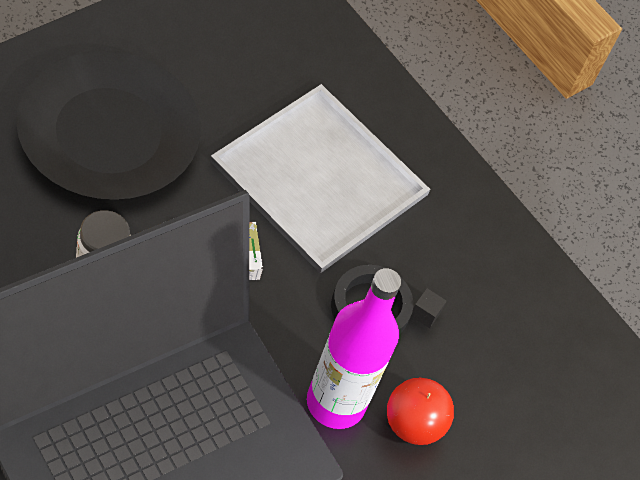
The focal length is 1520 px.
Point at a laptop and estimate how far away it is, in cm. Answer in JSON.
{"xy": [150, 365], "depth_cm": 186.6}
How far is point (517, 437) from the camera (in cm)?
191.6
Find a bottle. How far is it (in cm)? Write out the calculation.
Position in the image: (355, 355)
Opposite edges: (329, 334), (388, 361)
Apparent size = sqrt((388 - 329)^2 + (361 - 334)^2) = 65 px
True size: about 7.5 cm
Distance from the camera = focal length * true size / apparent size = 1520 * 7.5 / 65 = 175.4 cm
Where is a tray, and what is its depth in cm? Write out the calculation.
Position in the image: (320, 177)
Opposite edges: (265, 120), (375, 232)
Apparent size = sqrt((375 - 265)^2 + (232 - 120)^2) = 157 px
True size: about 22.4 cm
Distance from the camera = focal length * true size / apparent size = 1520 * 22.4 / 157 = 216.9 cm
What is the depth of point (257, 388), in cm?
187.5
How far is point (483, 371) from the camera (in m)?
1.958
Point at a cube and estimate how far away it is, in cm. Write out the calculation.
Position in the image: (428, 308)
Opposite edges: (419, 321), (437, 295)
Apparent size = sqrt((437 - 419)^2 + (321 - 295)^2) = 32 px
True size: about 4.2 cm
Distance from the camera = focal length * true size / apparent size = 1520 * 4.2 / 32 = 199.5 cm
